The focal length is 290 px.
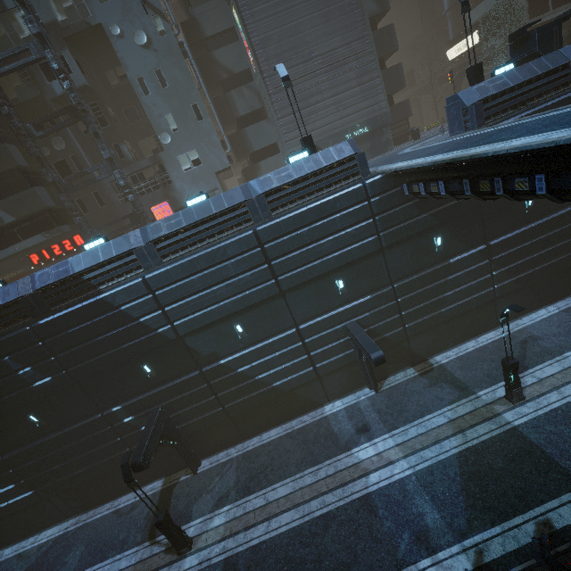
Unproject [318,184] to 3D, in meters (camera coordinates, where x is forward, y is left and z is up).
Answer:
(14.42, -1.64, 5.12)

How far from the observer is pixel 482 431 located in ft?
43.5

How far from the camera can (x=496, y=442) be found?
1265cm

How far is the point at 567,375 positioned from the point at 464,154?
42.1ft

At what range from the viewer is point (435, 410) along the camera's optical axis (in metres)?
15.1

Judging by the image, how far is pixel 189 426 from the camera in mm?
17047

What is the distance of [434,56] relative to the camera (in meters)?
40.8

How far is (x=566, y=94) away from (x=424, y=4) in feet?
121

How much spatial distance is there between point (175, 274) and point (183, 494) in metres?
12.7

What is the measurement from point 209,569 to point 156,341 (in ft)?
34.2

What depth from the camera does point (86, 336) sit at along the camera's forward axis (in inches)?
571

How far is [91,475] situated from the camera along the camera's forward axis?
17.0 meters

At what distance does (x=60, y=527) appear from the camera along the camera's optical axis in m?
17.6

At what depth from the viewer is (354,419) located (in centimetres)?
1647

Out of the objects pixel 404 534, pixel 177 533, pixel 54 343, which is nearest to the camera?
pixel 404 534

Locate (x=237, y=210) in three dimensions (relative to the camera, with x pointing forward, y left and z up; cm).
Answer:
(1430, 239, 378)

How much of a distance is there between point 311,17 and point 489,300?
23.6 meters

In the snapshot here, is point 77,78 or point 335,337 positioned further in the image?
point 77,78

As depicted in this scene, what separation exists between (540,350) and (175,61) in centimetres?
3135

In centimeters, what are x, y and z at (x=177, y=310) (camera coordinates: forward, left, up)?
(1482, 563, -132)

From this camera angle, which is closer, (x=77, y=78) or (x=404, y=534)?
(x=404, y=534)

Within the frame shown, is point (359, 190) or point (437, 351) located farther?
point (437, 351)

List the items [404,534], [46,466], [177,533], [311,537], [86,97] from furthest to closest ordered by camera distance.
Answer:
[86,97], [46,466], [177,533], [311,537], [404,534]
